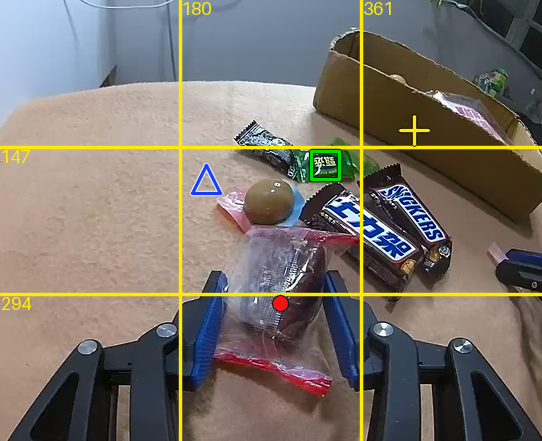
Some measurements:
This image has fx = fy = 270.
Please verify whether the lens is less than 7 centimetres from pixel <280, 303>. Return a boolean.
False
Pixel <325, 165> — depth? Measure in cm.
18 centimetres
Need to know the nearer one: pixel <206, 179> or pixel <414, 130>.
Pixel <206, 179>
